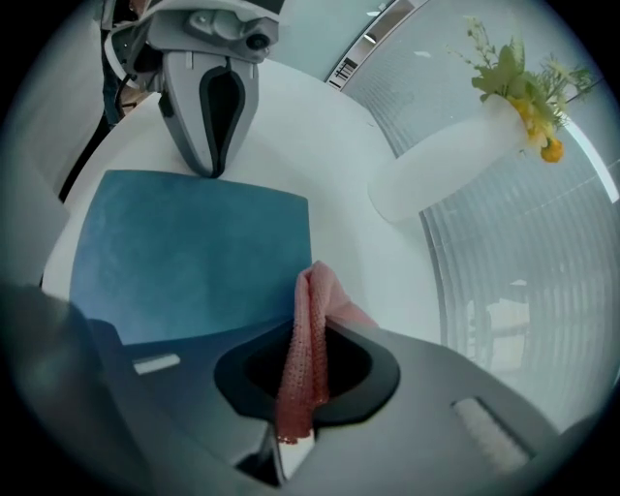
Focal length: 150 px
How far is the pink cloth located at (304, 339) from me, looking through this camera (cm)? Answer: Estimated at 8.6 cm.
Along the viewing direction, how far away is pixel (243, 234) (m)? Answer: Approximately 0.112 m.
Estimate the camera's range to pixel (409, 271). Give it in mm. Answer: 233 mm from the camera.
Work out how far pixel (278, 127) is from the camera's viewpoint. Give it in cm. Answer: The depth is 18.8 cm.
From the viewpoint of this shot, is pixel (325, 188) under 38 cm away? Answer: Yes.
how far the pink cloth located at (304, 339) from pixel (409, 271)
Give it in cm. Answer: Around 23.2 cm.
